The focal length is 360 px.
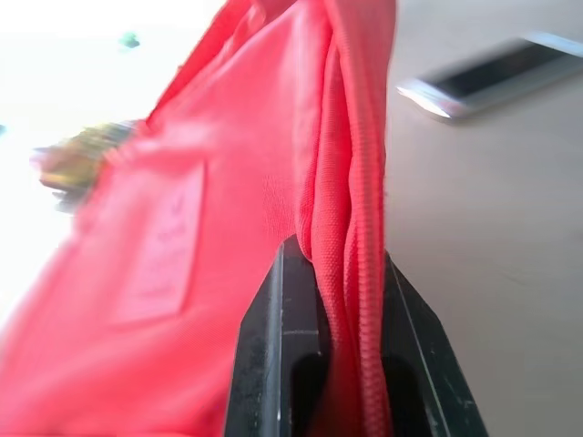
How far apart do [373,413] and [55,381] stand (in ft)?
0.540

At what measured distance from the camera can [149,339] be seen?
0.151m

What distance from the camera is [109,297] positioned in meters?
0.186

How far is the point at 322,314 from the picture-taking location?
6.4cm

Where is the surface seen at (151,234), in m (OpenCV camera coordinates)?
(-0.077, 0.009, 0.199)

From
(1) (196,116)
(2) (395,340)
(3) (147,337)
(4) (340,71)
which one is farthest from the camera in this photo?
(1) (196,116)

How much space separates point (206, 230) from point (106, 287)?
6.9 cm

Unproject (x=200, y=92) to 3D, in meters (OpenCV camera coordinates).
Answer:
(-0.059, -0.082, 0.233)

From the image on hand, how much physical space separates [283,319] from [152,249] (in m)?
0.147

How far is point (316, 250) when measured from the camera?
0.233 feet

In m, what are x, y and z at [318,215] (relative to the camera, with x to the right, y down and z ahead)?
(0.005, -0.001, 0.073)

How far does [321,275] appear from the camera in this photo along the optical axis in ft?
0.222

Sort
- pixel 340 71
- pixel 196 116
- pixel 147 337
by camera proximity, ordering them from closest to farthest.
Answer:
pixel 340 71, pixel 147 337, pixel 196 116

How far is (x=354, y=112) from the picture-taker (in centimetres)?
7.4

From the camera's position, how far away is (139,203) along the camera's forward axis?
221mm

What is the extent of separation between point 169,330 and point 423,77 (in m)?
0.262

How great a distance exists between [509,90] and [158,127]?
0.798 feet

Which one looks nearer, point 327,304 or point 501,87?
point 327,304

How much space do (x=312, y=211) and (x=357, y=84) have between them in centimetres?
2.8

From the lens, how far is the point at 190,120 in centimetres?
22.5

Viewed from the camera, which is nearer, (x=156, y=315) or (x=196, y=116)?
(x=156, y=315)

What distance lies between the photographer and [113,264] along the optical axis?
0.202 meters

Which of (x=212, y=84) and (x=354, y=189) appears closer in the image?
(x=354, y=189)
